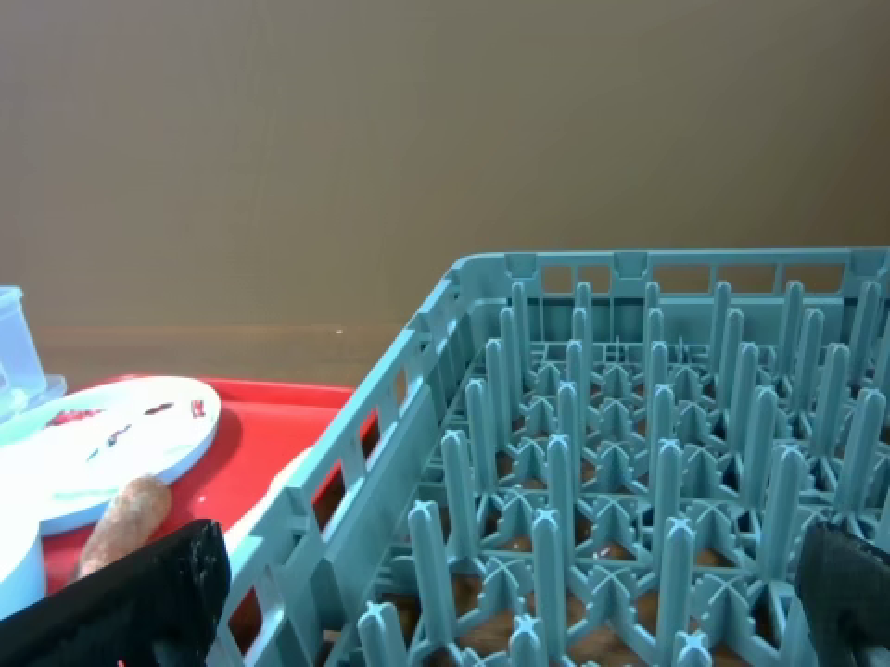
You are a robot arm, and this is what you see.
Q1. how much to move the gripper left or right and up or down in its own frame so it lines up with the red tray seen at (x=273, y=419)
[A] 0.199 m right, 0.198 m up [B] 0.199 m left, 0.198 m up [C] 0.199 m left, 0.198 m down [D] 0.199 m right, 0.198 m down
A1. [C]

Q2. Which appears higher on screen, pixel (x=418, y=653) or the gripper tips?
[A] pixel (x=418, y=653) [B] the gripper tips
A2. [B]

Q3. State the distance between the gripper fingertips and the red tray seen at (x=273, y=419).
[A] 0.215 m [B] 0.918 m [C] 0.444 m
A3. [C]

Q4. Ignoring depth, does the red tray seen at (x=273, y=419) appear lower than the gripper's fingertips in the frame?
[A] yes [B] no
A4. [B]

